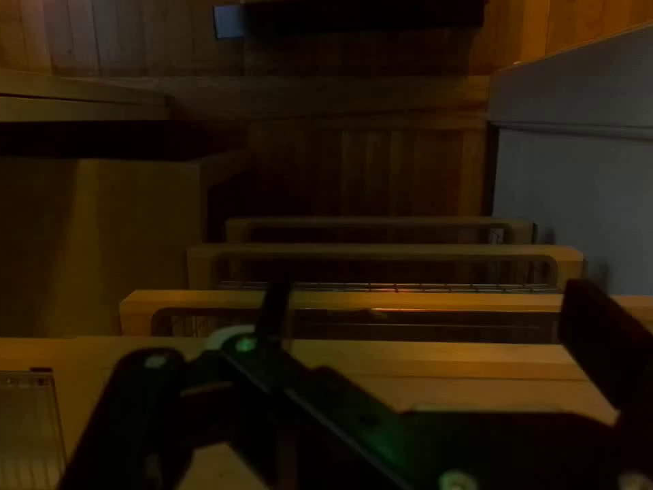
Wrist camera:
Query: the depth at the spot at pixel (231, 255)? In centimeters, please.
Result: 82.5 centimeters from the camera.
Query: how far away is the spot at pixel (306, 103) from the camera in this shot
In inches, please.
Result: Its depth is about 53.2 inches.
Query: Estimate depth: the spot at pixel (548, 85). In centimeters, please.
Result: Its depth is about 95.7 centimeters.
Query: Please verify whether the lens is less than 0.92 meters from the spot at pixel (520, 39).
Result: No.
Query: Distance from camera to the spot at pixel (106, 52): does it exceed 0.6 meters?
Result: Yes.
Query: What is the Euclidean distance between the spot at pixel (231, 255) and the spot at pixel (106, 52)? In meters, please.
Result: Best guess: 0.879 meters.
